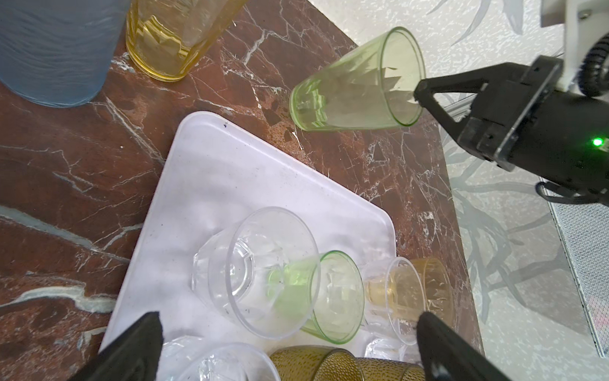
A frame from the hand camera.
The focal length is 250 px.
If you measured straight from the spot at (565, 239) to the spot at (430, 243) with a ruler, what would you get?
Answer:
About 25.3cm
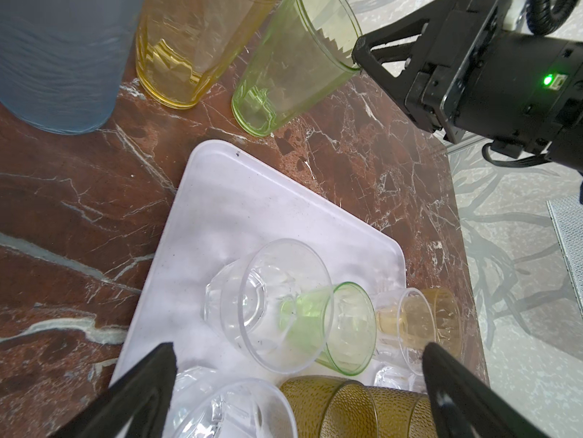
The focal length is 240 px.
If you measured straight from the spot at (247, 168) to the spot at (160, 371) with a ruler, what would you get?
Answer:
About 22.0cm
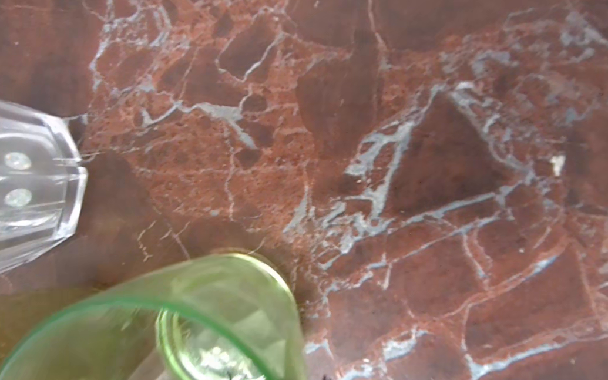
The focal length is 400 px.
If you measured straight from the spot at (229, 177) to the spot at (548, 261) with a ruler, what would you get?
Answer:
About 12.2cm
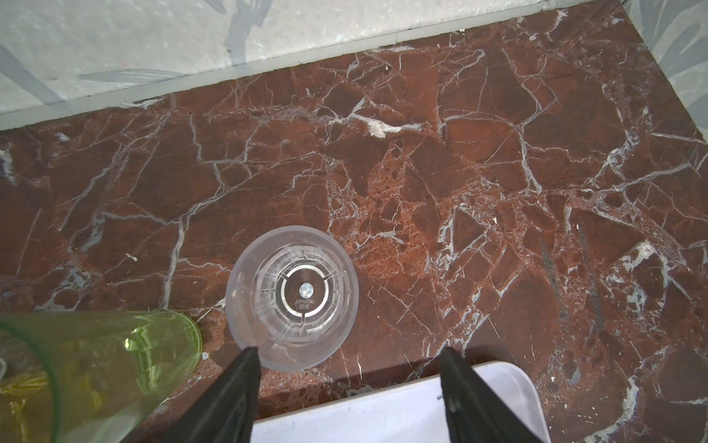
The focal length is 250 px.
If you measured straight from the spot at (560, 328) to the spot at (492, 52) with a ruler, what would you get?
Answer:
About 33.0cm
